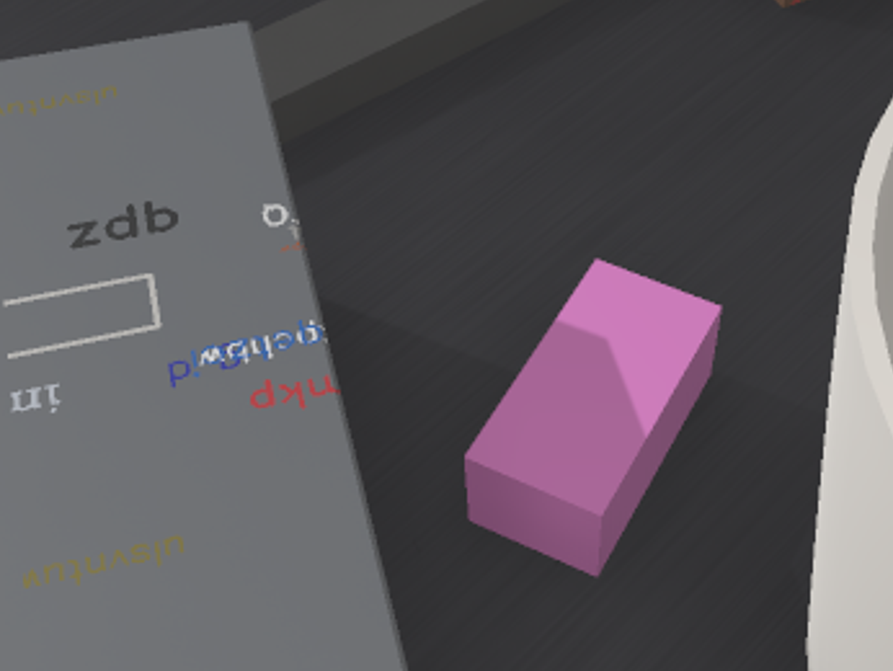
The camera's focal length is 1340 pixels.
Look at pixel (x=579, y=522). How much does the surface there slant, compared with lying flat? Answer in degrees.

89

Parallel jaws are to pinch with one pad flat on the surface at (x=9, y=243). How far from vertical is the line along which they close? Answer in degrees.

0

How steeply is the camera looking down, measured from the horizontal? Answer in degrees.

50

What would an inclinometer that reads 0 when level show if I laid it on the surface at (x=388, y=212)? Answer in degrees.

0

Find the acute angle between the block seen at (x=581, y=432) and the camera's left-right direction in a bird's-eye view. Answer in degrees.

60

